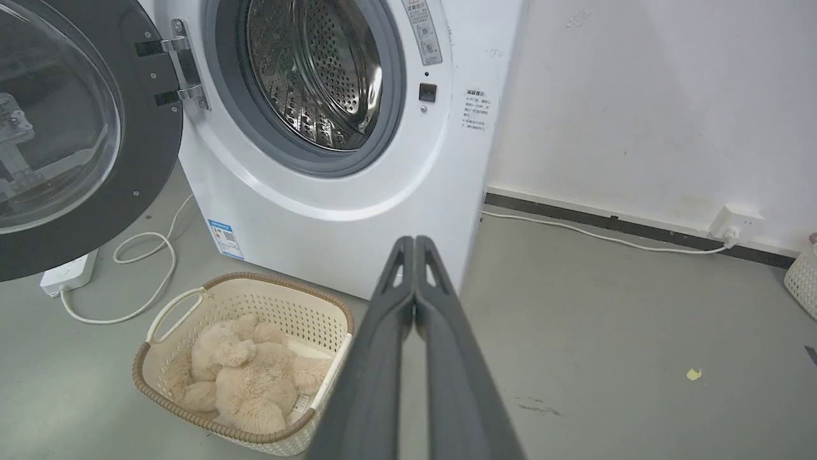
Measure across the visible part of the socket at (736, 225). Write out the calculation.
Real size ≈ 11.2 cm
Opposite edges: (718, 213), (753, 236)
Size in pixels = √((753 - 718)² + (236 - 213)²) = 42 px
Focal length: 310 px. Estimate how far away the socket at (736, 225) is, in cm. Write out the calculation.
Distance = focal length × real size / size in pixels = 310 × 11.2 / 42 = 82.7 cm
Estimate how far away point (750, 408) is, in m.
0.55
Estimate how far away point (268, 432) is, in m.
0.43
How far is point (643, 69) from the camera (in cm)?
72.5
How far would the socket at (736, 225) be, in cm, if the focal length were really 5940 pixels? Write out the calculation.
Distance = focal length × real size / size in pixels = 5940 × 11.2 / 42 = 1584.0 cm
